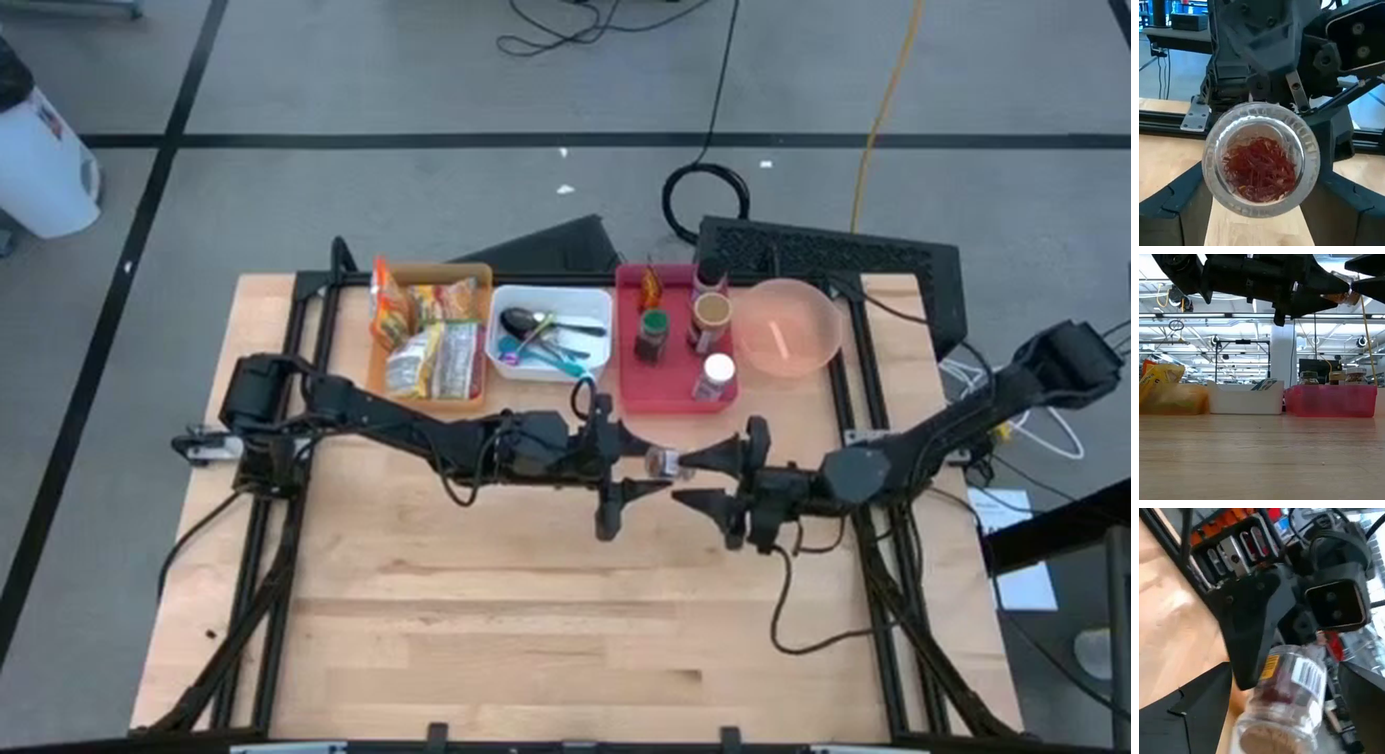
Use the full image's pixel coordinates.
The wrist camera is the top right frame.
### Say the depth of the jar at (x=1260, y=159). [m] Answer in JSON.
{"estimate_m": 0.072}

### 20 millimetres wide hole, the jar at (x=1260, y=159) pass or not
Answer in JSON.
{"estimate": false}

